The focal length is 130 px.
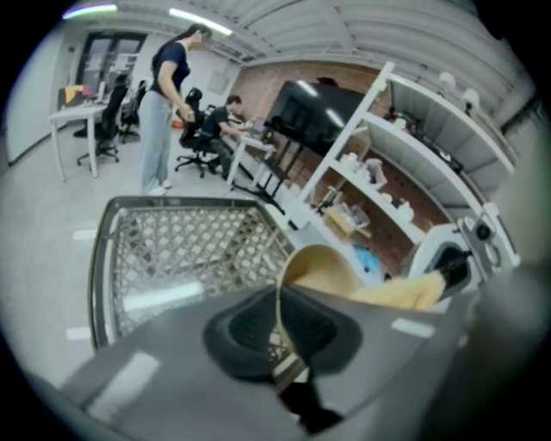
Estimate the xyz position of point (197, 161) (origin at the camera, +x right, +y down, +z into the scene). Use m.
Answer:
(-1.154, -0.840, 1.628)

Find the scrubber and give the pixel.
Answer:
(405, 293)

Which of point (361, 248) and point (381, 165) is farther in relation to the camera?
point (381, 165)

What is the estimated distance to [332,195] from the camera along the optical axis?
0.939 metres

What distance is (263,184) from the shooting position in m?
2.142

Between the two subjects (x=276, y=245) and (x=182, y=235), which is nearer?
(x=182, y=235)

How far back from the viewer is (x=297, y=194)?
5.682 feet

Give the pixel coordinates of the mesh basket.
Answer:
[185,250]

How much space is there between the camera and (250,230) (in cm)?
46.9

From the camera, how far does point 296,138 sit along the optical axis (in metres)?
1.176

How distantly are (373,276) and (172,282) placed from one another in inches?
41.89

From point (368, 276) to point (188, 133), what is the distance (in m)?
2.346

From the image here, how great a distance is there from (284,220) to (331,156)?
622 millimetres

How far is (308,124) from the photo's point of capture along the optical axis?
41.88 inches

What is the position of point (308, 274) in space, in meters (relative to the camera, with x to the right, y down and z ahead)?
(0.038, 0.067, 0.147)

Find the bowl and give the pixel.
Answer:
(320, 268)

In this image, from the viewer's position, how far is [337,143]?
0.766 meters

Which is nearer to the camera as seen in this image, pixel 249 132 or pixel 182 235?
pixel 182 235

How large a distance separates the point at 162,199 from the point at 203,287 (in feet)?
1.029

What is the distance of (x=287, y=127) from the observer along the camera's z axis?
122.5cm
